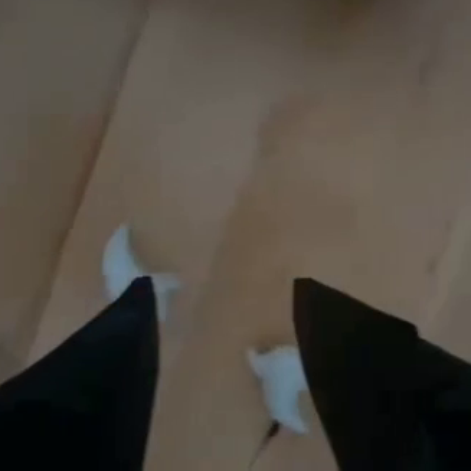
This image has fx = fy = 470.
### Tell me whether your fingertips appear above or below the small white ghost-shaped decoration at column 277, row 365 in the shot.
In the shot, the fingertips are above the small white ghost-shaped decoration at column 277, row 365.

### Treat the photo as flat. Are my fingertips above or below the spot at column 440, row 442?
In the photo, the fingertips are above the spot at column 440, row 442.

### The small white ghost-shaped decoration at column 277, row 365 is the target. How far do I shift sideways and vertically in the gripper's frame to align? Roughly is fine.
Move the gripper 1 inch right and 2 inches down.

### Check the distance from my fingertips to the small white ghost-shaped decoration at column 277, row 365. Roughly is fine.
My estimate: 3 inches.

